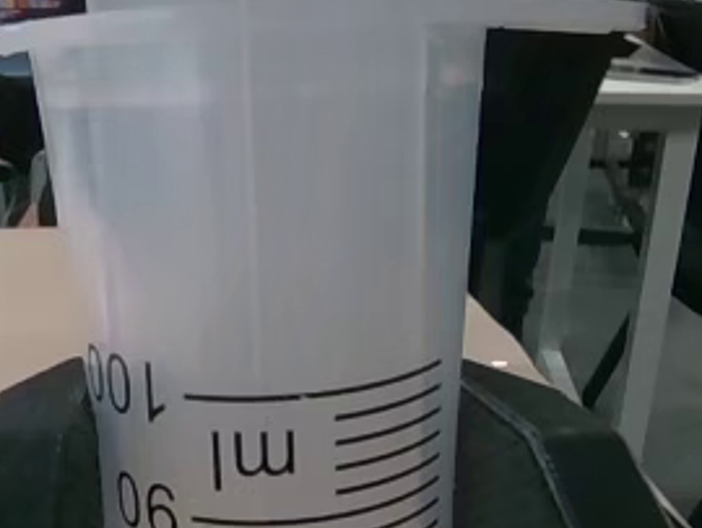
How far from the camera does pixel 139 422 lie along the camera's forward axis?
3.15 inches

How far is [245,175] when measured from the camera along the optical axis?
74 mm

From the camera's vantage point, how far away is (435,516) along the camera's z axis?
8.8 centimetres

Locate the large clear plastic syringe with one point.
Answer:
[274, 435]

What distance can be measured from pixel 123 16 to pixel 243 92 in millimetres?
10

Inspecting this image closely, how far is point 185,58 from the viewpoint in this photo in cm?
7.2

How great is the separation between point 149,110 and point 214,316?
1.6 centimetres

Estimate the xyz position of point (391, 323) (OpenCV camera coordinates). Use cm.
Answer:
(0.3, 0.5, 8.0)

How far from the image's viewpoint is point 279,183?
7.5 centimetres

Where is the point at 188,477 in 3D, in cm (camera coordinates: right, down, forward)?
(-1.3, 1.7, 7.9)

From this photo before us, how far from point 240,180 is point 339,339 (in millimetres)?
14

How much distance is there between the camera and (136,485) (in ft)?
0.268

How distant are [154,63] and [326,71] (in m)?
0.012

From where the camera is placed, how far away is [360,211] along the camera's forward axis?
0.253 ft

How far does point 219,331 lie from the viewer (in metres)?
0.076
